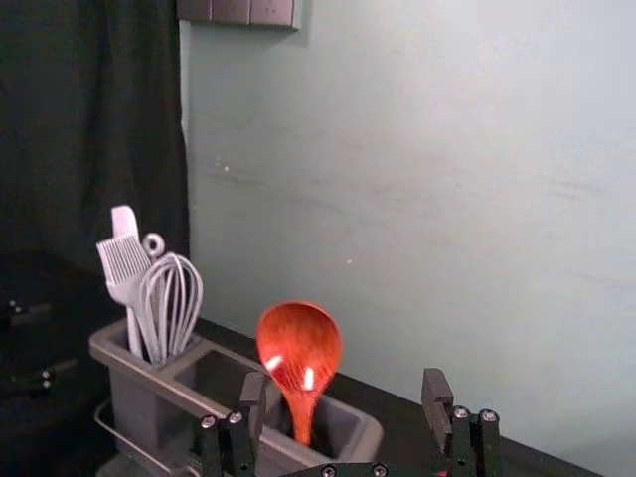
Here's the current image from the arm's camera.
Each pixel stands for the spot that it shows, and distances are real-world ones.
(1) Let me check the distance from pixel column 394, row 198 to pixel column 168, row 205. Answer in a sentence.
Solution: Going straight from pixel column 394, row 198 to pixel column 168, row 205 covers 516 millimeters.
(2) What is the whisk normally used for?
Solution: It is used for beating or mixing ingredients such as eggs or batter.
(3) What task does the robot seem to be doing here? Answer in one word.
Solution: Grasping
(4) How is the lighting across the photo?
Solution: The wall is fairly well lit, while the left side with the black curtain is very dark.
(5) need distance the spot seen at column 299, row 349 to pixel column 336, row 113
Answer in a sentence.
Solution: Between the spot seen at column 299, row 349 and pixel column 336, row 113, the distance is 573 millimeters.
